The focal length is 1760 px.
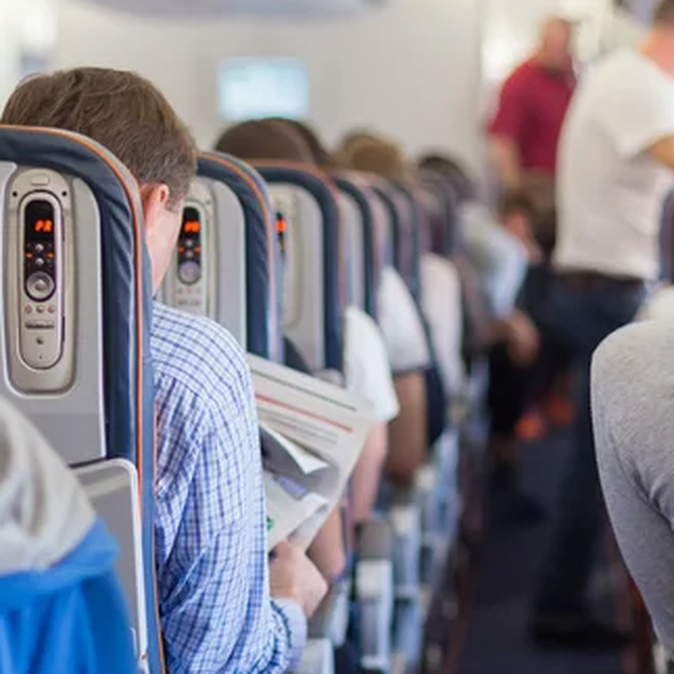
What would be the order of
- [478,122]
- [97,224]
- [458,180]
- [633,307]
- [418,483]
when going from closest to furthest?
[97,224] < [418,483] < [633,307] < [458,180] < [478,122]

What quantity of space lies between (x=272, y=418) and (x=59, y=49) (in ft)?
33.9

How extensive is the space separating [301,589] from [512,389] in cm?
535

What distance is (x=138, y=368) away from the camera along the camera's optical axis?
214 cm

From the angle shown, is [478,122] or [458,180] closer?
[458,180]

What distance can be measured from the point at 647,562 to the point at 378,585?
1.26 meters

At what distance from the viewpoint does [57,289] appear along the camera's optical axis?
6.92ft

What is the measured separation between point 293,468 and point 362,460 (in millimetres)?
1082

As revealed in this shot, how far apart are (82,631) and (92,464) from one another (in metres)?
0.55

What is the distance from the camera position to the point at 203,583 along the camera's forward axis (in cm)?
243

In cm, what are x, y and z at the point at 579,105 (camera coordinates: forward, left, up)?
(577, -79, 76)

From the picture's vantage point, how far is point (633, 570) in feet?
8.50

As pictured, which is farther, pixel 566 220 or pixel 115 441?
pixel 566 220

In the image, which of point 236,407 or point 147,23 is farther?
point 147,23

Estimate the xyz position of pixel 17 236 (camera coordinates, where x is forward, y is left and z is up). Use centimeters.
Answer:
(211, 38, 12)

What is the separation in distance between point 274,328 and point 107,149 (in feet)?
2.62

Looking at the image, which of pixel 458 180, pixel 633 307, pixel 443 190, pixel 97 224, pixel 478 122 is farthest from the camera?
pixel 478 122

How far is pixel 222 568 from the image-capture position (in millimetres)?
2427

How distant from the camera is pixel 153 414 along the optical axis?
7.33ft

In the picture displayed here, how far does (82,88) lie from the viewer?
2476 mm

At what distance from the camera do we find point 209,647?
2.42 metres

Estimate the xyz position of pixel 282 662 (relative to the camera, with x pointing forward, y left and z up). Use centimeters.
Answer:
(256, 8, -48)

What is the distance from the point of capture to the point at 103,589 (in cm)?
164
